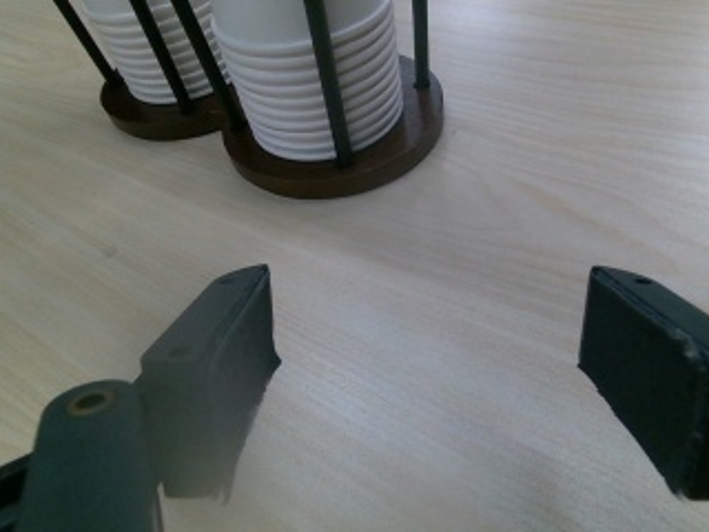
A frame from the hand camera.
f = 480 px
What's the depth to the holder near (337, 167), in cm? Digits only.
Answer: 20.2
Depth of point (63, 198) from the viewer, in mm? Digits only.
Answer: 242
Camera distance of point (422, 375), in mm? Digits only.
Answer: 151
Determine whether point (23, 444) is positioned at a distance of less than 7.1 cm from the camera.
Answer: No.
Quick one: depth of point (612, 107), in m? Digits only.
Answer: 0.215
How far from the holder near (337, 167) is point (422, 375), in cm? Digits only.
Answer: 9.6
